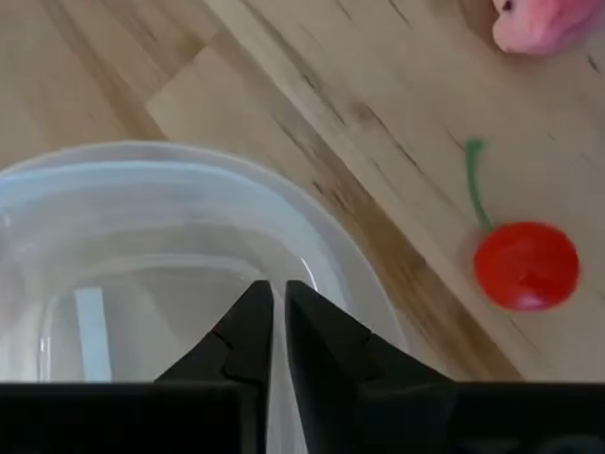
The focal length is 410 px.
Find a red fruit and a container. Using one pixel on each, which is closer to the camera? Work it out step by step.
Red fruit: at (526, 257), depth ~ 10.9 cm
Container: at (58, 276), depth ~ 15.9 cm
Comparison: 10.9 < 15.9
Closer: red fruit
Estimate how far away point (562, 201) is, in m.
0.116
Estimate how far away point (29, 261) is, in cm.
16.4
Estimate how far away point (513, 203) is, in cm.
12.0
